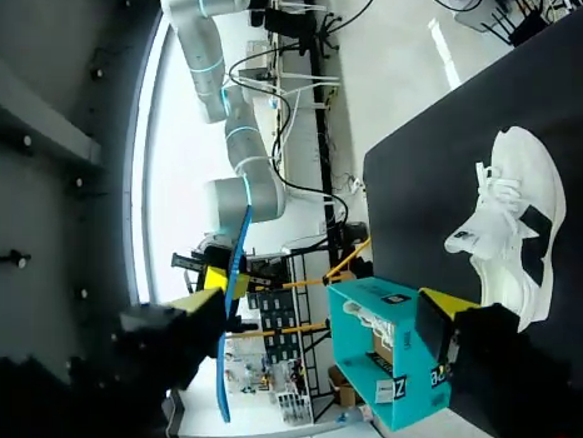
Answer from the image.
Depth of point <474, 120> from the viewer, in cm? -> 35.0 centimeters
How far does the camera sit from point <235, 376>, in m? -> 3.108 meters
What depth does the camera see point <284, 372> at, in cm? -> 297.0 centimeters
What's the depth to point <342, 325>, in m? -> 0.790 meters
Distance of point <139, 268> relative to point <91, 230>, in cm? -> 82.3 centimeters
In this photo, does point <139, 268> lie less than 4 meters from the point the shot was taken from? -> Yes
